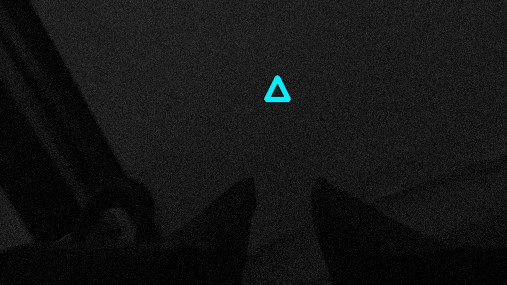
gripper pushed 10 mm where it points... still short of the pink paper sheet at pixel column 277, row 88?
Yep
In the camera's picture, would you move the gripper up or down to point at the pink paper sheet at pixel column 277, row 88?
Up
